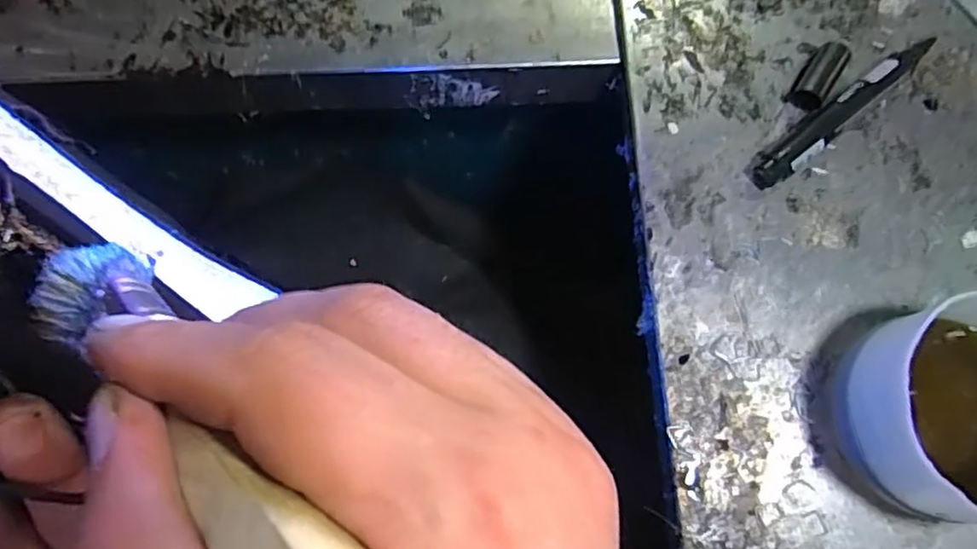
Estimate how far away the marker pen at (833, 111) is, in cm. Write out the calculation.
Edge pixels: (752, 182), (935, 37)
Real size across the line of sight ≈ 12.2 cm
Size in pixels = sqrt((935 - 752)^2 + (182 - 37)^2) = 233 px
Focal length ≈ 660 px
Distance from the camera = focal length * real size / size in pixels = 660 * 12.2 / 233 = 34.6 cm
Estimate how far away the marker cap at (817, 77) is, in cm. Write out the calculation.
Edge pixels: (841, 42), (800, 109)
Real size across the line of sight ≈ 4.2 cm
Size in pixels = sqrt((841 - 800)^2 + (109 - 42)^2) = 79 px
Distance from the camera = focal length * real size / size in pixels = 660 * 4.2 / 79 = 35.1 cm
